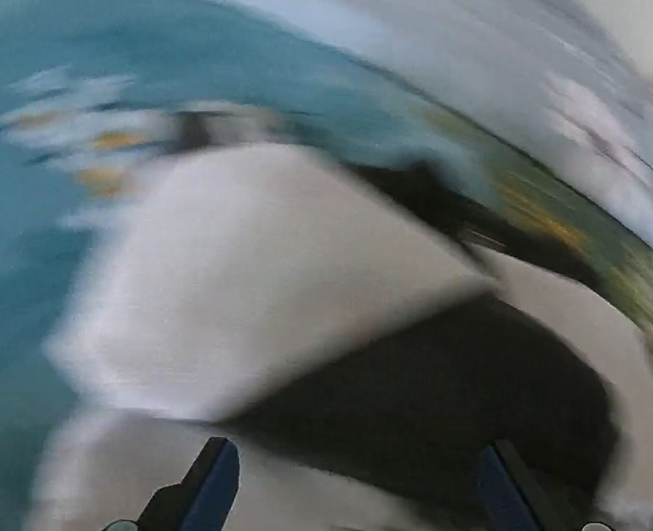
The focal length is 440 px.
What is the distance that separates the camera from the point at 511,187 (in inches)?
15.96

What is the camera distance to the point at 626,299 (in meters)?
0.409

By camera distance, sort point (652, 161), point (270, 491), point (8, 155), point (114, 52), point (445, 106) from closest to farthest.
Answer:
point (270, 491), point (8, 155), point (114, 52), point (445, 106), point (652, 161)

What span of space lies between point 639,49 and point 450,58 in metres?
1.361

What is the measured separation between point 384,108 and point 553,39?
0.463m

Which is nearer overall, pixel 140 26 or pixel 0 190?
pixel 0 190

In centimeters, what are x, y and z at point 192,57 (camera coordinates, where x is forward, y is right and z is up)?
(32.8, -11.3, 17.6)

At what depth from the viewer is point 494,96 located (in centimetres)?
43.2

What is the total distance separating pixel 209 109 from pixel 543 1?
0.895 meters

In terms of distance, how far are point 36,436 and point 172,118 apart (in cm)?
22.3

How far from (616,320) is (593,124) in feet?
1.064

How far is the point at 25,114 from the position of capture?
0.801 ft

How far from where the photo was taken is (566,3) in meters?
0.828

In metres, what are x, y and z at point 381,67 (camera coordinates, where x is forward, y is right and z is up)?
(0.412, 0.053, 0.202)

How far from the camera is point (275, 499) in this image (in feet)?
0.586

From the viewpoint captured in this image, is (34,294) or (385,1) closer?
(34,294)

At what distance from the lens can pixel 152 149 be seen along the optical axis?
0.876 ft

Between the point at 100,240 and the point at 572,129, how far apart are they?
1.646 feet

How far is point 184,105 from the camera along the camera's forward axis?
0.300 meters

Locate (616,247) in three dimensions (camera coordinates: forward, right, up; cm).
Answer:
(45.2, 35.1, 3.2)

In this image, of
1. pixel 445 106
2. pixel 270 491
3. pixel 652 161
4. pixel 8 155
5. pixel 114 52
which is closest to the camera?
pixel 270 491

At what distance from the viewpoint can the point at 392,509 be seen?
193 millimetres
